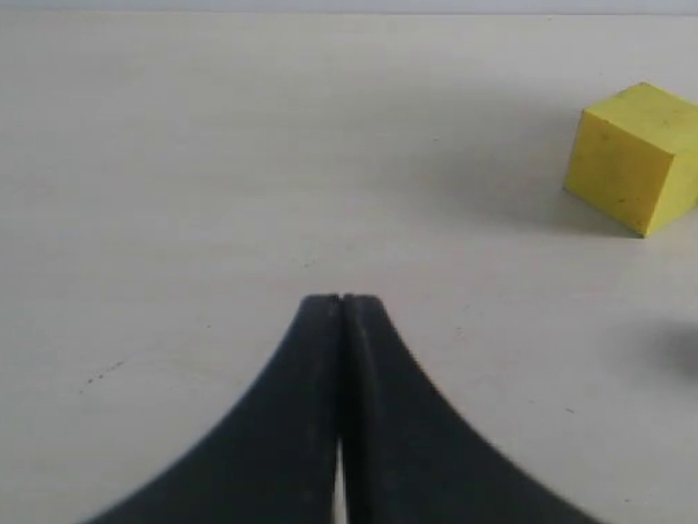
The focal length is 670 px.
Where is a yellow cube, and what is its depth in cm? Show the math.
Pixel: (649, 148)
Endpoints: (615, 217), (669, 94)
Size in pixels = sqrt((669 - 615)^2 + (217 - 94)^2) = 134 px
Actual size: about 8.1 cm
Distance from the camera = focal length * actual size / size in pixels = 670 * 8.1 / 134 = 40.5 cm
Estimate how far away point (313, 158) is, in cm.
46.3
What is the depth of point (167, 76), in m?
0.558
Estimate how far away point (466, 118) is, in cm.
50.7
